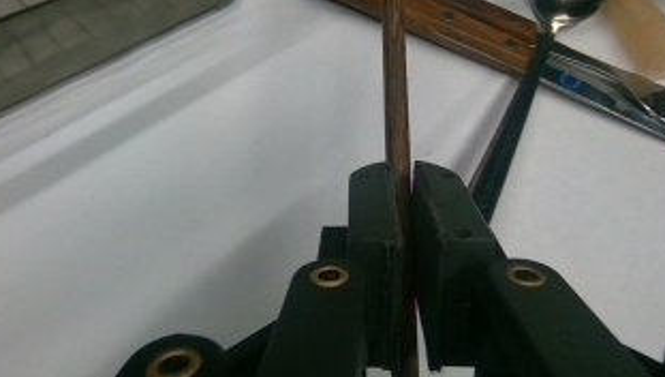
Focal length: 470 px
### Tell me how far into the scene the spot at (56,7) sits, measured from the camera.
14.0 centimeters.

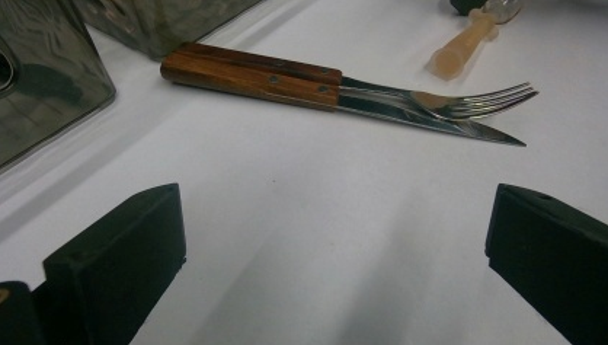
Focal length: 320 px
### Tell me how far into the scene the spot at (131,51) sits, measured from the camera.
19.7 centimeters.

